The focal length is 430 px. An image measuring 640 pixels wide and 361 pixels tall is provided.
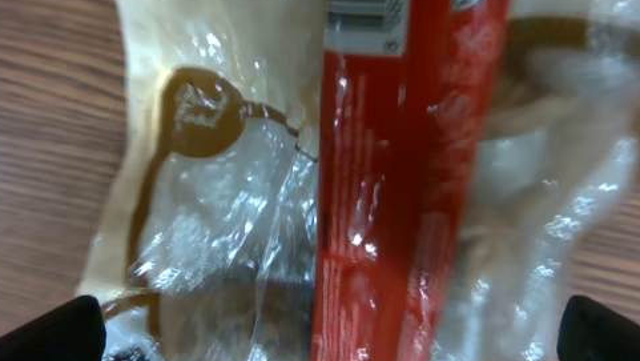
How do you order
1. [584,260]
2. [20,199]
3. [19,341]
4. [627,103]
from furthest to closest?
[20,199]
[584,260]
[627,103]
[19,341]

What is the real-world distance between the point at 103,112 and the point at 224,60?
0.143ft

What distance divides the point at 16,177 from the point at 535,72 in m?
0.159

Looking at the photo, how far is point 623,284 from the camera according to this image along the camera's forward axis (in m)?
0.123

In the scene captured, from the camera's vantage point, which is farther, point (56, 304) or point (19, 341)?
point (56, 304)

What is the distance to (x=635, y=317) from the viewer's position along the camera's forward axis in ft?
0.417

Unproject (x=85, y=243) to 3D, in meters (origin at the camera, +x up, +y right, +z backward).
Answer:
(-0.021, -0.080, -0.149)

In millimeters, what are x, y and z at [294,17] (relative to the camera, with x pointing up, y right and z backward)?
(39, -6, -102)

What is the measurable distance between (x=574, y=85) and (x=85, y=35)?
127mm

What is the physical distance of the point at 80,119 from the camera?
129mm

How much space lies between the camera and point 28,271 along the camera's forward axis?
0.523ft

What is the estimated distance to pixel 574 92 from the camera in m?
0.100

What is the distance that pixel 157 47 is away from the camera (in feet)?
0.374

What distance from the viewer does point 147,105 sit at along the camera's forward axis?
122 millimetres

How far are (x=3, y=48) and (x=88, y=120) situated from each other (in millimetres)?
31

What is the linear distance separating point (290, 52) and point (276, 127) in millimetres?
20

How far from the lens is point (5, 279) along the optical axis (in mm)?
163

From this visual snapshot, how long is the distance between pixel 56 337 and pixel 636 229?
14.1 centimetres

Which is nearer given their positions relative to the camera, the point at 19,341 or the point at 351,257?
the point at 19,341

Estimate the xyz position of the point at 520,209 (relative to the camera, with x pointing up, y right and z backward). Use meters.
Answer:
(-0.008, 0.052, -0.112)

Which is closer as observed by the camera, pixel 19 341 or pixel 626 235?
pixel 19 341

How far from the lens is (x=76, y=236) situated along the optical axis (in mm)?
148

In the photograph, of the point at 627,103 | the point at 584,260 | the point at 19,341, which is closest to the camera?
the point at 19,341
